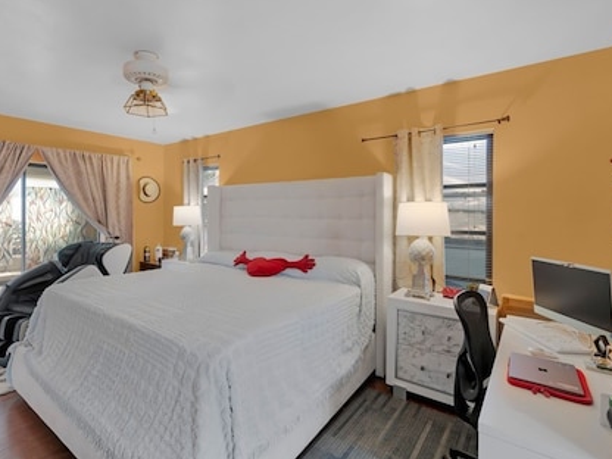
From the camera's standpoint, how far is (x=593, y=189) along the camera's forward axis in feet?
8.67

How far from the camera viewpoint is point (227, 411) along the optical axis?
1.38 meters

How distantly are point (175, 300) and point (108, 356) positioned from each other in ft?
1.74

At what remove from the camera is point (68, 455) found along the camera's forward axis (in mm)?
1876

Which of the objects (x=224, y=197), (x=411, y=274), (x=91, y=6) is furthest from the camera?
(x=224, y=197)

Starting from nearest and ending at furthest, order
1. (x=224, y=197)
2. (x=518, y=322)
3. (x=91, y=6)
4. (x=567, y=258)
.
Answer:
(x=91, y=6), (x=518, y=322), (x=567, y=258), (x=224, y=197)

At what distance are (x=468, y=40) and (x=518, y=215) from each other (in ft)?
4.56

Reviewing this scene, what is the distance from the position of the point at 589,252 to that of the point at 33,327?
4045 mm

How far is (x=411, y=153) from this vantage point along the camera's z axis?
3.14 meters

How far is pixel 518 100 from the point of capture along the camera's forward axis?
9.20 ft

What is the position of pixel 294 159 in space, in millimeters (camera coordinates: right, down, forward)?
(-180, -842, 3866)

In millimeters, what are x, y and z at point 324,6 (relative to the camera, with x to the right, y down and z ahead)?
(82, -1263, 1814)

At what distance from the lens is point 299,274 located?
3.13 metres

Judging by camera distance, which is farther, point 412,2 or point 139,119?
point 139,119

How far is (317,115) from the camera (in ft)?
12.1

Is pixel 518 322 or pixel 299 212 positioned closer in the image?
pixel 518 322

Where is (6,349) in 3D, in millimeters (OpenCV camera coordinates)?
(-2846, 1132, 2770)

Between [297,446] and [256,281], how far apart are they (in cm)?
127

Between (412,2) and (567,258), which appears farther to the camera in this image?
(567,258)

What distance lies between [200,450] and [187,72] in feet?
8.26

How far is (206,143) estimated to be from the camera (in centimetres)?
458

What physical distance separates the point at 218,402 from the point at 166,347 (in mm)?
350

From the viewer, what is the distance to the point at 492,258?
9.94ft
